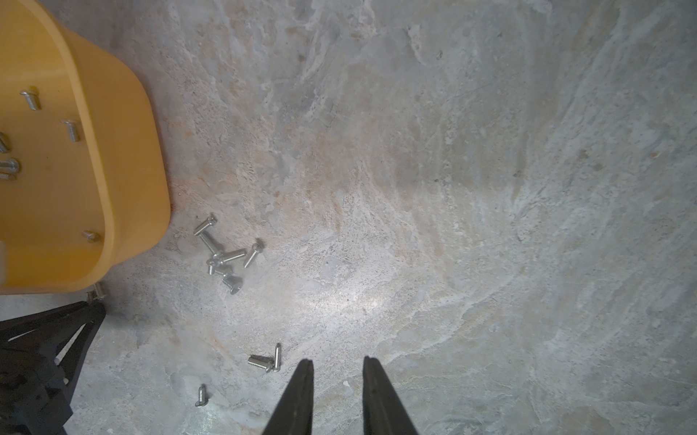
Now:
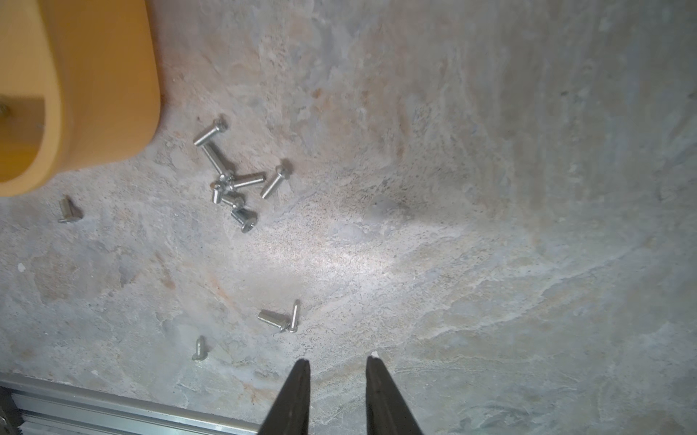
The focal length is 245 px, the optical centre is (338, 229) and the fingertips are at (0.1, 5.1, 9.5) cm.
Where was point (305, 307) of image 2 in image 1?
[285, 349]
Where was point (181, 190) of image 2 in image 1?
[185, 267]
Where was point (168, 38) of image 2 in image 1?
[175, 169]
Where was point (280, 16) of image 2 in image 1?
[248, 151]
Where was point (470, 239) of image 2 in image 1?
[399, 281]
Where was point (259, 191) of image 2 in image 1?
[242, 262]
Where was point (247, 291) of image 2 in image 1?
[238, 340]
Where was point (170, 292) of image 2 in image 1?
[176, 348]
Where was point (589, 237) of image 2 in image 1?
[482, 271]
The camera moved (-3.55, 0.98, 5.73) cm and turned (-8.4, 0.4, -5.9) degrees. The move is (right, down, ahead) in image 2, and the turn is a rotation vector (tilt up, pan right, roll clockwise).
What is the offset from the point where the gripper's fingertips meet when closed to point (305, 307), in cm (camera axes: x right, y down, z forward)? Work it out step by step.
Same point in image 1: (285, 349)
Lens distortion: small
Without the rotation = (285, 349) rotated by (8.4, -0.4, 5.9) degrees = (277, 302)
Shift in x = 277 - 305 = -28 px
Pixels from centre = 277 - 338 = -61 px
Depth = (focal length · move right - pixels from centre · move ahead) / shift = (245 · (-3.55) - (-61) · 5.73) / (-28) = (-869.75 - (-349.53)) / (-28) = -520.22 / (-28) = 18.6 cm
Right of the camera ≈ -2.5 cm
Down from the camera ≈ 5.5 cm
From the fingertips = (right, down, depth) - fingertips = (-2.5, 5.5, 18.6) - (0.1, 5.1, 9.5) = (-2.6, 0.4, 9.1) cm
If I closed now, would that point be between the fingertips? no
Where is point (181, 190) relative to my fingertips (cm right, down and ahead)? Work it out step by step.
Same point in image 1: (185, 267)
Lens distortion: small, but non-square pixels can throw off triangulation
Depth ≈ 16.8 cm
Right of the camera ≈ -10.8 cm
Down from the camera ≈ -2.5 cm
From the fingertips = (right, down, depth) - fingertips = (-10.8, -2.5, 16.8) - (0.1, 5.1, 9.5) = (-10.9, -7.6, 7.3) cm
If I closed now, would that point be between the fingertips? no
